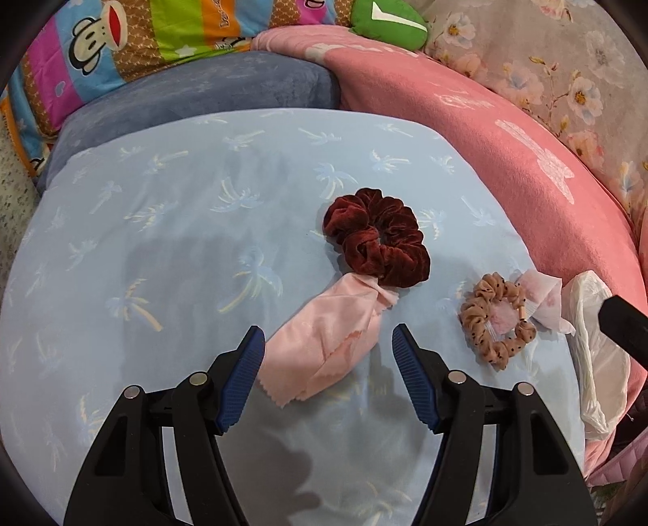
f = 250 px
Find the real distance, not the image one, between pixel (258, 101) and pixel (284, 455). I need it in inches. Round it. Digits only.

23

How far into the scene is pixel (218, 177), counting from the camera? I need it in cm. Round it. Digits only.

21

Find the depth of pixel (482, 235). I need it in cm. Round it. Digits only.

22

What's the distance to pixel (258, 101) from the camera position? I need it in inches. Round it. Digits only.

17

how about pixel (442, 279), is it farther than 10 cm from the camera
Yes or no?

yes

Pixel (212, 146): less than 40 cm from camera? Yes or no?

yes

